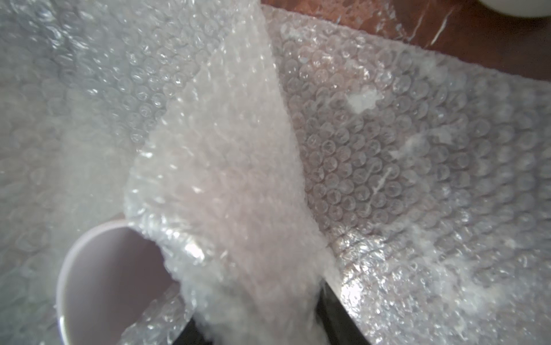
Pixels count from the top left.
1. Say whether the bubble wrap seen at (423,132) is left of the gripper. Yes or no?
no
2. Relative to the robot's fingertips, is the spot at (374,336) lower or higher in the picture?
lower
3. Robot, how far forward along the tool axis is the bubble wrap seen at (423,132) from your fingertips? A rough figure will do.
roughly 5 cm
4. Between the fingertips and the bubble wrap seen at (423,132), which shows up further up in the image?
the bubble wrap seen at (423,132)
